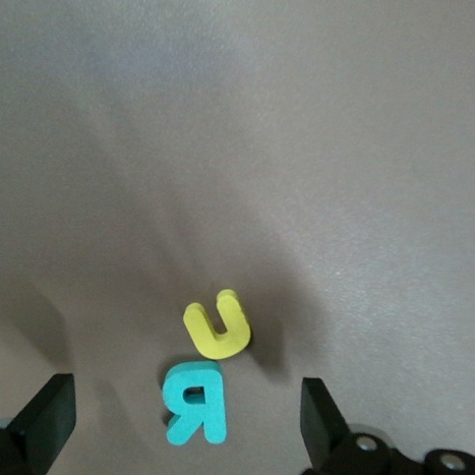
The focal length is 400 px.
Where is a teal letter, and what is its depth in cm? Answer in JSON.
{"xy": [192, 404], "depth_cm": 16.3}
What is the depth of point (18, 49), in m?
0.15
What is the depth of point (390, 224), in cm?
15.3
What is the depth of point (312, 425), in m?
0.13
